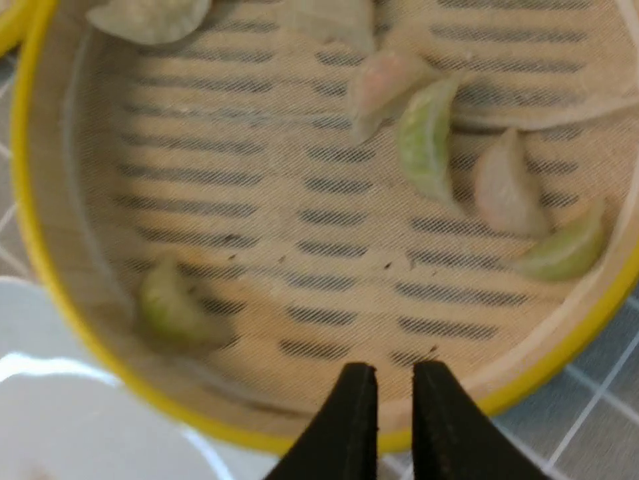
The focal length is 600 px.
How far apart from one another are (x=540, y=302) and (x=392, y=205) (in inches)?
2.92

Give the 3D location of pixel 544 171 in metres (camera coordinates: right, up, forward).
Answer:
(0.095, 0.029, 0.248)

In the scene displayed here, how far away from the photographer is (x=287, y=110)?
0.278 m

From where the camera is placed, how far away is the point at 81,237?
261 mm

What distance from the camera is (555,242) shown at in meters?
0.239

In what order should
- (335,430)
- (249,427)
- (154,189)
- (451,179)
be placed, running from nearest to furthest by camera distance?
(335,430) → (249,427) → (451,179) → (154,189)

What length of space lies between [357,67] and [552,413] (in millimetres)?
178

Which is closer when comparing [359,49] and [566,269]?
[566,269]

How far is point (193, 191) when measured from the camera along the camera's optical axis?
28.2 centimetres

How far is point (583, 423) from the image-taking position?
0.260 meters

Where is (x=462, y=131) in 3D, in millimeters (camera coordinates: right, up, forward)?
(62, 48, 260)

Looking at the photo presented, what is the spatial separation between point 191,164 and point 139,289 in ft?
0.201

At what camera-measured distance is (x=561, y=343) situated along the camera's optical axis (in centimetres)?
20.7

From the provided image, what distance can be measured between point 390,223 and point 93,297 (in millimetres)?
125

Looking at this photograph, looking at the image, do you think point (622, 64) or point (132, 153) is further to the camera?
point (132, 153)

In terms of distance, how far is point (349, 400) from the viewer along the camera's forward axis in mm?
97

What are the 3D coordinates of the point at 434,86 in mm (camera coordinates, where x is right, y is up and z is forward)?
(48, 65, 252)

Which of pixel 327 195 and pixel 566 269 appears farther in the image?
pixel 327 195

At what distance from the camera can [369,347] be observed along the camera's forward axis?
10.12 inches

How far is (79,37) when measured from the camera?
275 millimetres

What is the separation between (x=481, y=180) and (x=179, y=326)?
0.141 m

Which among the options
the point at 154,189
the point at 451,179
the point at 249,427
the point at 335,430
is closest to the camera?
the point at 335,430

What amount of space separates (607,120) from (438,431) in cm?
19.8
